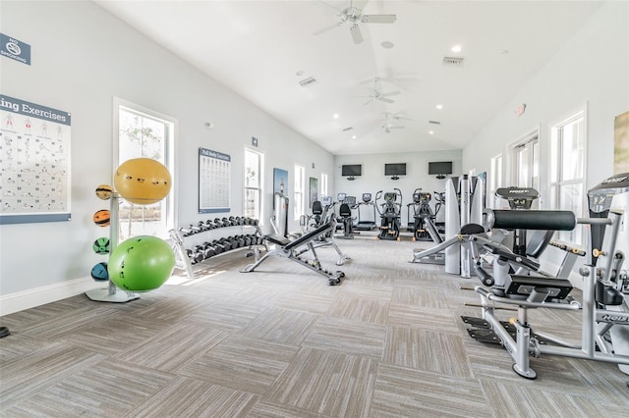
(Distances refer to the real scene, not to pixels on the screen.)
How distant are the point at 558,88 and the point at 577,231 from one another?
2.07 metres

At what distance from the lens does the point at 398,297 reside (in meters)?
3.29

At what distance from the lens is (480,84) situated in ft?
18.5

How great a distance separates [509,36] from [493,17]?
53 cm

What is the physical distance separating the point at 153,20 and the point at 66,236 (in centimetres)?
288

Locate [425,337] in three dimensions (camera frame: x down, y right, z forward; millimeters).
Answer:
(1052, 907, 2312)

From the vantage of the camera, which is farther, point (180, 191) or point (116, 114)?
point (180, 191)

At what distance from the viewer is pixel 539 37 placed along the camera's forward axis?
3.89 metres

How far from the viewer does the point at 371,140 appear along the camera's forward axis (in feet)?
38.3

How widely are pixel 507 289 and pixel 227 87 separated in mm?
5731

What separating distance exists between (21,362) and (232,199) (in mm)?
4335

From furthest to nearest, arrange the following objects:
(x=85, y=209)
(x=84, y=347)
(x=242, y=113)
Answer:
1. (x=242, y=113)
2. (x=85, y=209)
3. (x=84, y=347)

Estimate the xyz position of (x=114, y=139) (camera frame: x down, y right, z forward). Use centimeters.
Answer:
(-87, -251, 354)

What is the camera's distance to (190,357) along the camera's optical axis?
1.98 metres

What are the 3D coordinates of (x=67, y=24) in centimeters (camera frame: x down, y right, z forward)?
(-200, -267, 304)

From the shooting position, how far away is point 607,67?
3.08 m

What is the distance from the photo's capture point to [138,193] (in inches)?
112

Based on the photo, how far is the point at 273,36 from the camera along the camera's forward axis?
430 centimetres

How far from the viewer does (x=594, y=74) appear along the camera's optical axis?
10.8ft

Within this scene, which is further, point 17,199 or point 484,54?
point 484,54

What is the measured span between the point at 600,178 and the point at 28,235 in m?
6.06

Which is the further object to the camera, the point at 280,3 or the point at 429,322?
the point at 280,3

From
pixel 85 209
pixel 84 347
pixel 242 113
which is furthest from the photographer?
pixel 242 113
